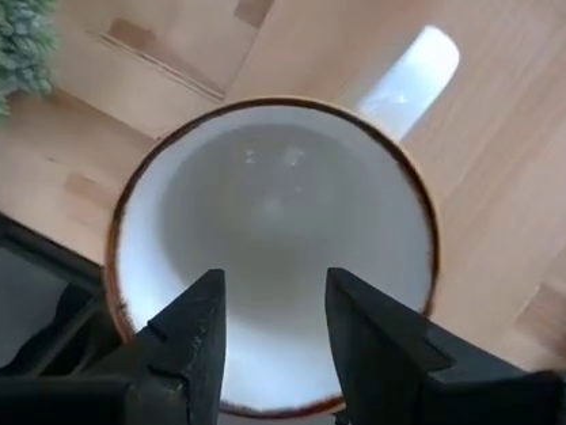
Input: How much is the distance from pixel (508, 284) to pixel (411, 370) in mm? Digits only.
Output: 218
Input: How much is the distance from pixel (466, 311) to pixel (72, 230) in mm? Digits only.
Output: 249
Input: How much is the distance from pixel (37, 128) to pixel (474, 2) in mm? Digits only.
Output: 259
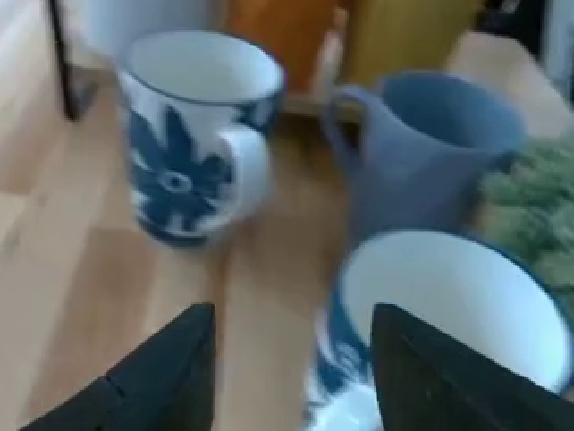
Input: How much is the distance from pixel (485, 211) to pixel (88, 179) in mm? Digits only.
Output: 248
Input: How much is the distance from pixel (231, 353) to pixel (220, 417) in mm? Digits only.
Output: 38
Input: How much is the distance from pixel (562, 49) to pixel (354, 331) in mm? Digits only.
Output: 582
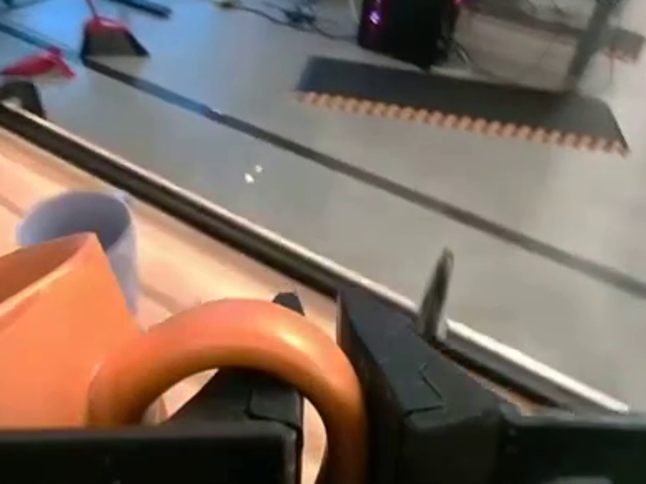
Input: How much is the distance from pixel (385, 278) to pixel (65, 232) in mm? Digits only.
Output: 1402
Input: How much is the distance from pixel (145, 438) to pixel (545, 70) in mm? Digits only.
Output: 3327
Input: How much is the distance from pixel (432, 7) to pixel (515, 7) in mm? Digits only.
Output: 573
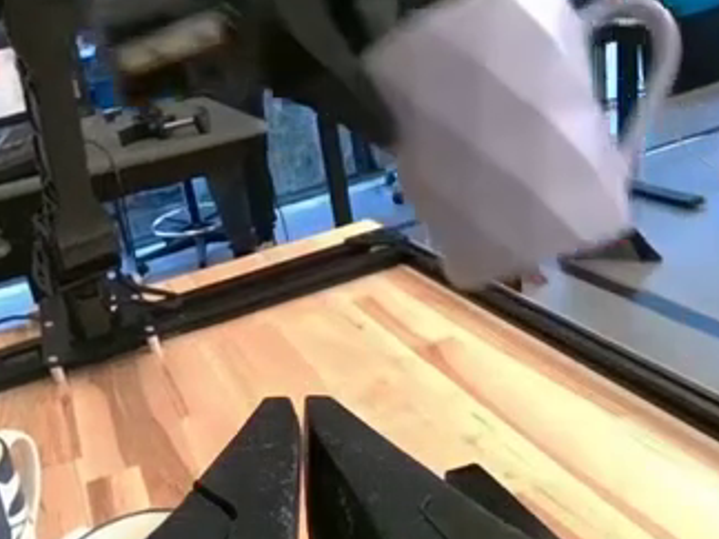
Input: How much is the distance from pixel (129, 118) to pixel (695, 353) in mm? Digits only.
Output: 1760
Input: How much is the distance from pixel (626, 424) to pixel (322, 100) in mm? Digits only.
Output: 367
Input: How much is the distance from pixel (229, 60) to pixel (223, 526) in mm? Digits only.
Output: 262
